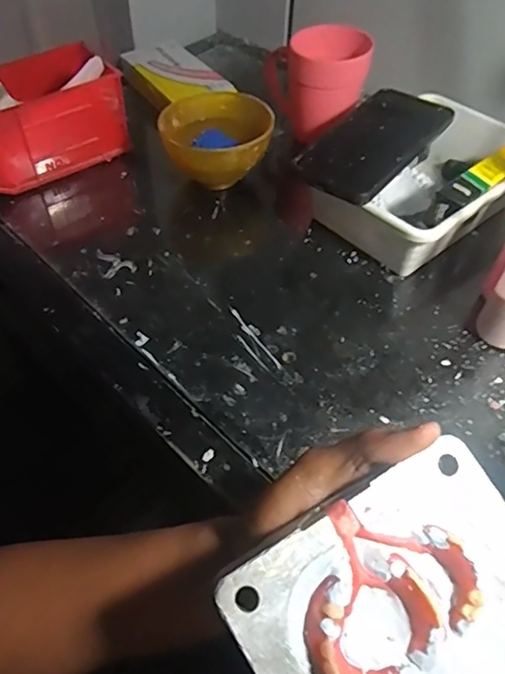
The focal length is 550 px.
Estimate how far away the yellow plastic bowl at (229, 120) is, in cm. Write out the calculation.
Edges: (157, 129), (274, 129)
Real size parallel to the image plane: about 12.0 cm
Size in the image = 274 - 157 = 117 px
Distance from the camera = focal length * real size / size in the image = 550 * 12.0 / 117 = 56.4 cm
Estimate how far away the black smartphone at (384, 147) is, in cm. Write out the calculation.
Edges: (317, 189), (428, 101)
Real size parallel to the image plane: about 12.7 cm
Size in the image = sqrt((428 - 317)^2 + (189 - 101)^2) = 142 px
Distance from the camera = focal length * real size / size in the image = 550 * 12.7 / 142 = 49.2 cm
